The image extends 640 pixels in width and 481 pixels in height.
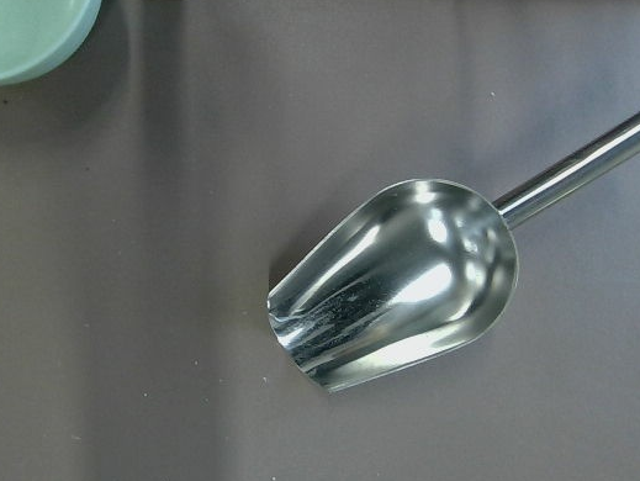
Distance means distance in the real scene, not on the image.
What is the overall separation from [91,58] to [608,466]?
410mm

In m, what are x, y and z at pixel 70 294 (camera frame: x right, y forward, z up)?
(-0.156, 0.351, -0.034)

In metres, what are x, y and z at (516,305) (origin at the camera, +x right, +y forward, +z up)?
(0.122, 0.358, -0.040)

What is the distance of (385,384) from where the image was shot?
35.7cm

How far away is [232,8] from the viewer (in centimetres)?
35.2

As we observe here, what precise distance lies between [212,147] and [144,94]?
53 millimetres

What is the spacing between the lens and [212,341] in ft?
1.160

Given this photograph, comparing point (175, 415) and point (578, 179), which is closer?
point (578, 179)

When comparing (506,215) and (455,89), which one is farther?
(455,89)

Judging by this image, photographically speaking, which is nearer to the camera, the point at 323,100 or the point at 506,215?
the point at 506,215

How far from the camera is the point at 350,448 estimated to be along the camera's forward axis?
0.356m

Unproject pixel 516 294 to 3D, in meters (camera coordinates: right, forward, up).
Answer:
(0.121, 0.358, -0.033)

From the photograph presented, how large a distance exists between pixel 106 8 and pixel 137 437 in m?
0.268

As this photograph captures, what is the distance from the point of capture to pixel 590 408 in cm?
36.0

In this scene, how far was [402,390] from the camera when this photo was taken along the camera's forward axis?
35.7cm

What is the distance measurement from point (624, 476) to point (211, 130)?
0.337 metres

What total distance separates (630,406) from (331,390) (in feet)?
0.617

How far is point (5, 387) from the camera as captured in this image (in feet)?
1.147

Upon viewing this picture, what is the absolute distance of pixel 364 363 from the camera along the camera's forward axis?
340mm

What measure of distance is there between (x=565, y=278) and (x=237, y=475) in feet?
0.783

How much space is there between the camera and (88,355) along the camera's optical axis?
351 mm
